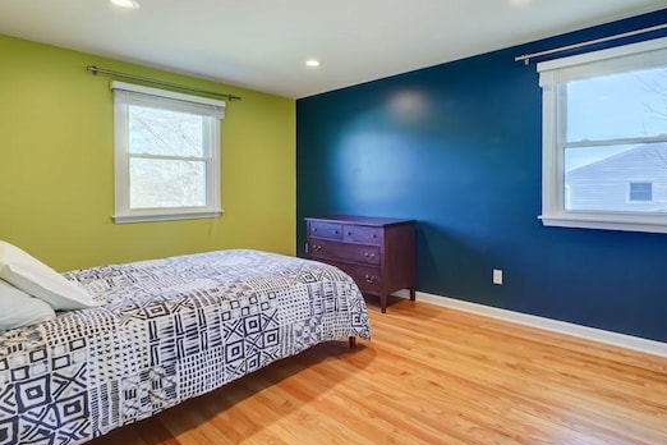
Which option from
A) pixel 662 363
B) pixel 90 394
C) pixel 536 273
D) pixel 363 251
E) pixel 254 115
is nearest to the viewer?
pixel 90 394

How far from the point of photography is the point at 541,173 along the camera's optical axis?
290 centimetres

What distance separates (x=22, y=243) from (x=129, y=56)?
5.72ft

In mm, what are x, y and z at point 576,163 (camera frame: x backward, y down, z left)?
(-2759, -453, -1853)

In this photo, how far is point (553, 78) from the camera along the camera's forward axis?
276 cm

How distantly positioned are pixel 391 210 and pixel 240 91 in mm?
2175

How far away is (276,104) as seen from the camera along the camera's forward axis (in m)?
4.72

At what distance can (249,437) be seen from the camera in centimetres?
180

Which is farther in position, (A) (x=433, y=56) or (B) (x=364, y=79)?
(B) (x=364, y=79)

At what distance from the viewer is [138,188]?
12.1 feet

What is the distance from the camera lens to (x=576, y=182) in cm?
277

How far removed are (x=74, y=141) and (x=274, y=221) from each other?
7.14 feet

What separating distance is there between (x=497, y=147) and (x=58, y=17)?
336cm

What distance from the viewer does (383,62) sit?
3440 millimetres

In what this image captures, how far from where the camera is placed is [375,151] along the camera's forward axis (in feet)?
13.4

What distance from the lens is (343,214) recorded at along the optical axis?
14.7ft

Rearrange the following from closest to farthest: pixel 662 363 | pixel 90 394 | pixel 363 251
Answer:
1. pixel 90 394
2. pixel 662 363
3. pixel 363 251

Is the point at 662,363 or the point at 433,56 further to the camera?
the point at 433,56

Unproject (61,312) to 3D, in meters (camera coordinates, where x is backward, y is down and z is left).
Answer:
(-1.76, 0.39, 1.18)

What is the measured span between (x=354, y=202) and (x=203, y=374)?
2.79 meters

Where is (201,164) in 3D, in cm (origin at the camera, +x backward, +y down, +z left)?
(-409, -62, 138)

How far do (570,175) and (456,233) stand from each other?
1.07m
